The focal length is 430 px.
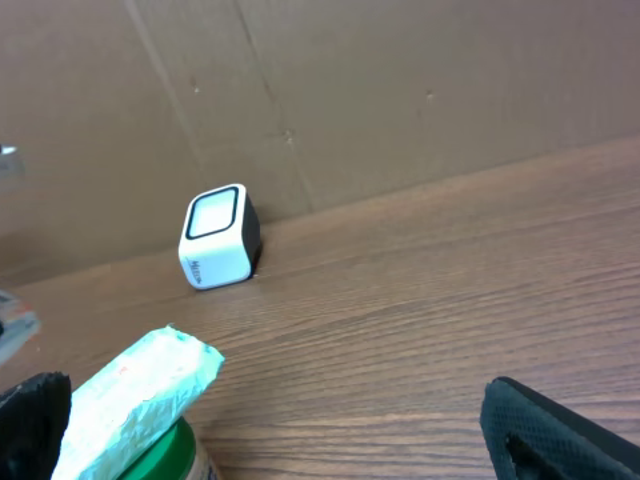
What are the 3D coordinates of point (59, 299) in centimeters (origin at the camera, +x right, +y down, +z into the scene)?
(-43.7, 10.0, 68.3)

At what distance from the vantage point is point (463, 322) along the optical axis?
1.179 ft

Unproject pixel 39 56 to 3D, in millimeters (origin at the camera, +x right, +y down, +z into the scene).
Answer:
(-411, -269, 591)

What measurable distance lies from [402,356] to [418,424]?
64 mm

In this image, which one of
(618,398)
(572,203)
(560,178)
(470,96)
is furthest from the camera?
(470,96)

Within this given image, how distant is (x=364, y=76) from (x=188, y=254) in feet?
1.026

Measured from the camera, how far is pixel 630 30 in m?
0.496

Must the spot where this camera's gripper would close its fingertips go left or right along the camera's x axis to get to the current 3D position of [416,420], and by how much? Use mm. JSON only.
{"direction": "right", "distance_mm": 73}

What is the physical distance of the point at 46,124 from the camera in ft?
2.120

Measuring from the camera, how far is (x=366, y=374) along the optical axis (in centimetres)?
34.3

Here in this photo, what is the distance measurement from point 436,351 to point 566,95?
0.377 meters

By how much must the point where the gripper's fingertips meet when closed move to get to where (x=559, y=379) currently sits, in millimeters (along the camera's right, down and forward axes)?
(161, 54, 195)

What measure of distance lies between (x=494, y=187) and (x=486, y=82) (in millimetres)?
127

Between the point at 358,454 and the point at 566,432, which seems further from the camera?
the point at 358,454

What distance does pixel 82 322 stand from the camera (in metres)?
0.579

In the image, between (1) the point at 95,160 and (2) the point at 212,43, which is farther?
(1) the point at 95,160

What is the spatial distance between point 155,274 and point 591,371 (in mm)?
550

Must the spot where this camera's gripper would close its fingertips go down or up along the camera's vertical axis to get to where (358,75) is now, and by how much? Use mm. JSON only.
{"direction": "up", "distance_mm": 242}

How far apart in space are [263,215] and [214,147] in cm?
12.8

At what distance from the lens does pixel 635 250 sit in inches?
14.65

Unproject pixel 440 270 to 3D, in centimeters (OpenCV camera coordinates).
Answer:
(11.5, 2.9, 43.0)

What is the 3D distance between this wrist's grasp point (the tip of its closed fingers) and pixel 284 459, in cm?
23.4

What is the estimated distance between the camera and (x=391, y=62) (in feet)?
1.767

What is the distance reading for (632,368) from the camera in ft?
0.925

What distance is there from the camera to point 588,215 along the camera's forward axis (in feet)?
1.415

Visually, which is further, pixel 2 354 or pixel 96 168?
pixel 96 168

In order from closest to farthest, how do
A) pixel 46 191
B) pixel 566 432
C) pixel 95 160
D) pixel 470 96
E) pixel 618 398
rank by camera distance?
1. pixel 566 432
2. pixel 618 398
3. pixel 470 96
4. pixel 95 160
5. pixel 46 191
